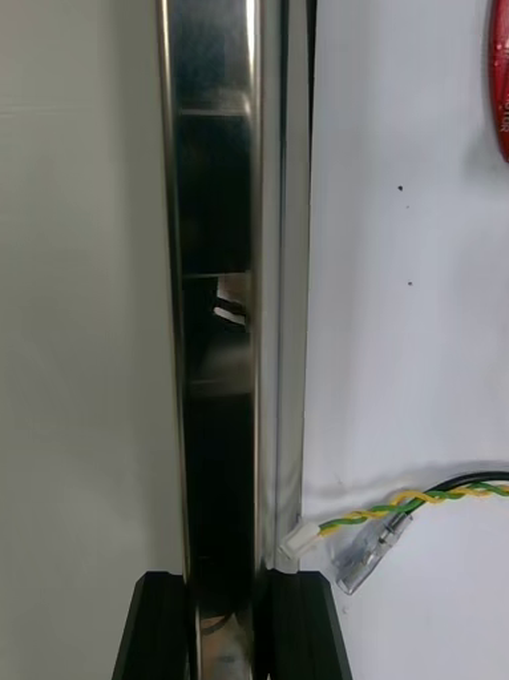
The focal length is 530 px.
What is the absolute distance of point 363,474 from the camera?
113 millimetres

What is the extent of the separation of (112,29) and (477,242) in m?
0.073

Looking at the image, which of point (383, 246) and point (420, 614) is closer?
point (383, 246)

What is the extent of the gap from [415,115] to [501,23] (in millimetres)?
18

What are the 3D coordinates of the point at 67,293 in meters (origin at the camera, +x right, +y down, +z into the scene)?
(-0.034, -0.008, 0.094)

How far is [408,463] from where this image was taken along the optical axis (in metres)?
0.113

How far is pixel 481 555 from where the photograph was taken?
124 millimetres

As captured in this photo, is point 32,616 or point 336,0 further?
point 32,616

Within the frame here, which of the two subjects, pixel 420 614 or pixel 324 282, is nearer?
pixel 324 282

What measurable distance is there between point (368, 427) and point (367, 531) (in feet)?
0.087

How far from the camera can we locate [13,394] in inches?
3.94

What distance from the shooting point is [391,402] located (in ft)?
0.353

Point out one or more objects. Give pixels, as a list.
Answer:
- metal tray [213, 238]

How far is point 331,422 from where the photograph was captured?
10.8 centimetres

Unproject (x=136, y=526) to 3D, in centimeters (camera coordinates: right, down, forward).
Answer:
(-2.5, 4.0, 11.1)

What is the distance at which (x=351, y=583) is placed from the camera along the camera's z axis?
12.3cm

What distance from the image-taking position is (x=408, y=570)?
0.404 ft

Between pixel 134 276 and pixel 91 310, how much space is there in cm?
1.1
